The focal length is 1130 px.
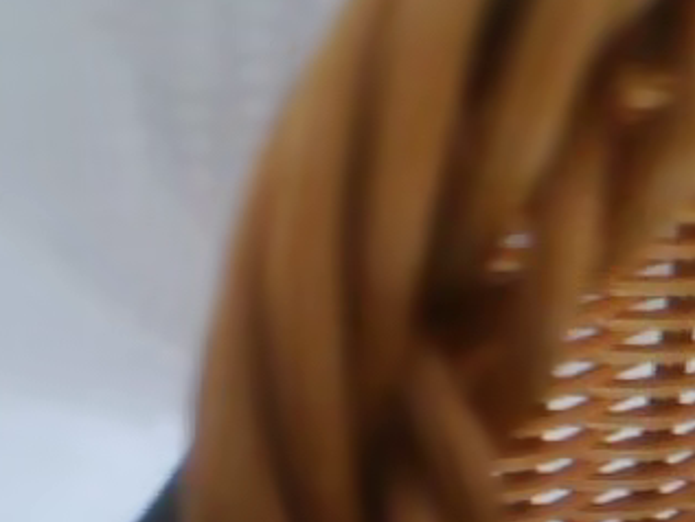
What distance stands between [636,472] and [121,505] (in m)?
0.10

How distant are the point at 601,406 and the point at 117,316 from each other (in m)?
0.09

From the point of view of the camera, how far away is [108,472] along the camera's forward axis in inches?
8.66

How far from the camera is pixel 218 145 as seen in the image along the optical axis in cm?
20.8

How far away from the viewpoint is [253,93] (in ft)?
0.68

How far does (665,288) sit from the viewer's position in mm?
185

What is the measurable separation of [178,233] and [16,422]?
0.05 m

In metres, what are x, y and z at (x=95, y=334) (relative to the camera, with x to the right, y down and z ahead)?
(-0.047, 0.014, 0.211)

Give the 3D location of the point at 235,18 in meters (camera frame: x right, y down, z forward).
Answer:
(-0.020, -0.043, 0.202)

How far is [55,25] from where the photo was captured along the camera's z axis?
189 millimetres

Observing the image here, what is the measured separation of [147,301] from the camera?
0.21m

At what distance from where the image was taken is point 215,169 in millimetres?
209

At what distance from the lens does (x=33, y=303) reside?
204mm

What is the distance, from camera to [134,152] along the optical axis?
0.20m

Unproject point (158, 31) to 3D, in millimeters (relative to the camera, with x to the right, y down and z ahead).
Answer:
(-33, -40, 197)
